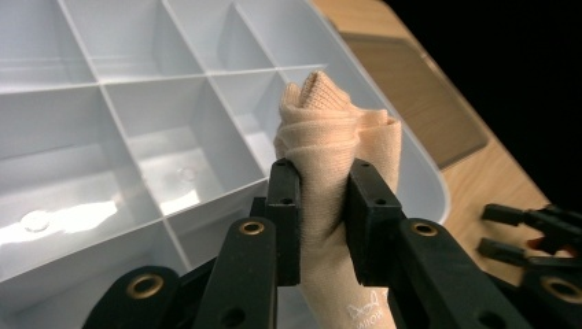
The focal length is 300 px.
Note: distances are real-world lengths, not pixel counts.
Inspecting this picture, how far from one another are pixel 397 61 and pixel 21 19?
463 mm

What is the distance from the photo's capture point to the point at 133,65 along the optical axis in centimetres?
23.2

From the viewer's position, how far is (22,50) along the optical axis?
0.618ft

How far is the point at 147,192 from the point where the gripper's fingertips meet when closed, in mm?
82

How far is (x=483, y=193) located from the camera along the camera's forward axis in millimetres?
405

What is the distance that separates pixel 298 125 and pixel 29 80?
0.201 metres

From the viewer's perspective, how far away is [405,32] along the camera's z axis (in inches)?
22.78

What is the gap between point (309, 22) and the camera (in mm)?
268

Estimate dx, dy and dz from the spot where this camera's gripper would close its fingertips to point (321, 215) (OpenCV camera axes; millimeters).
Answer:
(0, 8, -21)

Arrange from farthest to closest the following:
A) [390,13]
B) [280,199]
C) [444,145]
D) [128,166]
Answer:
[390,13] > [444,145] > [128,166] > [280,199]

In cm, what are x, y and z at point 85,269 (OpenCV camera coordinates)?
(-9.5, 4.8, 13.6)

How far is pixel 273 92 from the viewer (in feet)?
0.786

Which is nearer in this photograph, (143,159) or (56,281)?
(56,281)

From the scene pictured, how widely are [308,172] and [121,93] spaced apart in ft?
0.429

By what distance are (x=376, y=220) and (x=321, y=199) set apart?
22 millimetres

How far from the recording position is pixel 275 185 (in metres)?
0.083

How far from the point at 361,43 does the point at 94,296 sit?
447mm

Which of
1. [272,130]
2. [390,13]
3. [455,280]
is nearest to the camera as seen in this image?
[455,280]

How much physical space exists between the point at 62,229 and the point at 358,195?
16.3cm

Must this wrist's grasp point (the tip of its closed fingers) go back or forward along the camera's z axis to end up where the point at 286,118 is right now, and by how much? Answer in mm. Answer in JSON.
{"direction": "back", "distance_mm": 19}

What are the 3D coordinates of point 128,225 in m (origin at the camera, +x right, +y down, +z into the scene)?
(-0.096, 0.036, 0.175)

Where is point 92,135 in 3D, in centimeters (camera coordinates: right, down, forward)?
(-12.1, -1.8, 18.1)

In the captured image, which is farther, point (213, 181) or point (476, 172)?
point (476, 172)

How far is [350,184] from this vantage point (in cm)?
9.0

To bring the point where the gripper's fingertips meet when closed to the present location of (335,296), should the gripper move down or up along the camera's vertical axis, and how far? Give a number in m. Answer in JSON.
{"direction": "down", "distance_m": 0.034}

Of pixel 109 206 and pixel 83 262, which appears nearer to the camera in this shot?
pixel 83 262

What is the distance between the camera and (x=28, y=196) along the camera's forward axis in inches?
6.24
